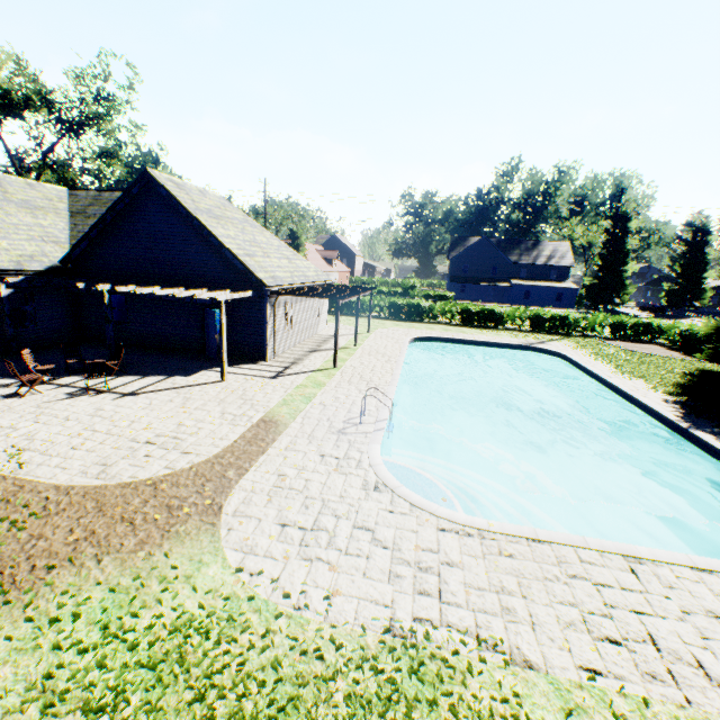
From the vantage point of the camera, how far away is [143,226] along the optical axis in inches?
632

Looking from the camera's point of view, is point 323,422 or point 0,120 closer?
point 323,422

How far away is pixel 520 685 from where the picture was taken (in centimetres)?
413

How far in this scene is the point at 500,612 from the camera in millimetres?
5000

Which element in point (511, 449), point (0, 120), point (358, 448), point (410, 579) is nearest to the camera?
point (410, 579)

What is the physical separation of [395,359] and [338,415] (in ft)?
26.3

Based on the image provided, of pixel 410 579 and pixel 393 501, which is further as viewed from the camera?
pixel 393 501

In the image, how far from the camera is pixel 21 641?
4.23 m

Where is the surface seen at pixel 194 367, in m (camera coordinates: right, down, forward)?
(-6.91, 0.30, 15.00)

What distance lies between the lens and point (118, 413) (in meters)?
10.3

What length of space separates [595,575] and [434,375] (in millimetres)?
20893

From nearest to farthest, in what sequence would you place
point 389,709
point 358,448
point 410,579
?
point 389,709 < point 410,579 < point 358,448

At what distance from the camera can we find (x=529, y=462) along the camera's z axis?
45.2 feet

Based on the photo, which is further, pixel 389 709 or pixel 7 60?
pixel 7 60

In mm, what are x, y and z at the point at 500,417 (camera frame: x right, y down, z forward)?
(7283, 3013, 18719)

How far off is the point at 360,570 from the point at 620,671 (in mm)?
3393

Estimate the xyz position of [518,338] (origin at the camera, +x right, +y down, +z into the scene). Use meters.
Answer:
(12.31, -1.71, 28.03)

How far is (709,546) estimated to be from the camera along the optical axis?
380 inches

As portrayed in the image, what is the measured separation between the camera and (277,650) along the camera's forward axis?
170 inches

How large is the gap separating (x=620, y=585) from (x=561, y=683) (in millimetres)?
2218

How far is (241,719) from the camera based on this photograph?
3.62 metres

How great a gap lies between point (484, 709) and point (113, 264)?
65.5ft

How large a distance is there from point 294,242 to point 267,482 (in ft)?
157
